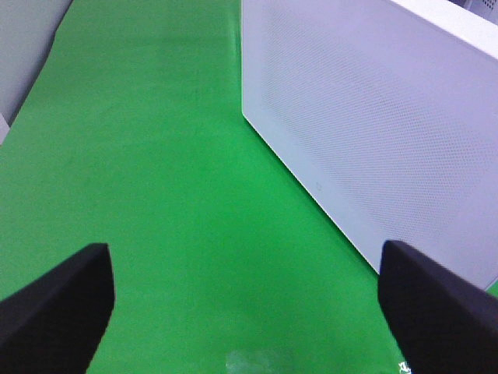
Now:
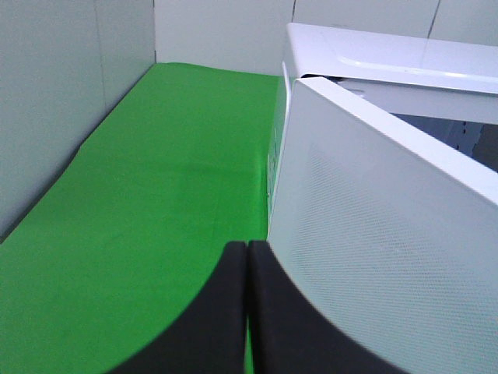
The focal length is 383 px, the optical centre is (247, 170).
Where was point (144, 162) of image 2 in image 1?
[121, 40]
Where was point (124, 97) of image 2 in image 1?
out of view
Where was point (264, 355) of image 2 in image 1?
on the gripper
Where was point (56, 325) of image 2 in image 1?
[77, 178]
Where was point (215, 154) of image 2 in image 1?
[188, 24]
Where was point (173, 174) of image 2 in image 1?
[150, 47]
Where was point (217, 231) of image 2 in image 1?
[199, 92]
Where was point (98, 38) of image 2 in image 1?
out of view
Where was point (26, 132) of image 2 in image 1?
[2, 20]
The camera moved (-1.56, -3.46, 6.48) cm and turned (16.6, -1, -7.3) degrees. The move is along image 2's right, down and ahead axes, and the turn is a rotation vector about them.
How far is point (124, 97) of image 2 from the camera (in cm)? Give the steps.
Match in image 1: out of view, so can't triangulate
Depth ~ 79.8 cm
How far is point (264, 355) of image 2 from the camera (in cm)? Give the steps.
Match in image 1: it moves with the camera, so can't triangulate
Depth ~ 6.7 cm
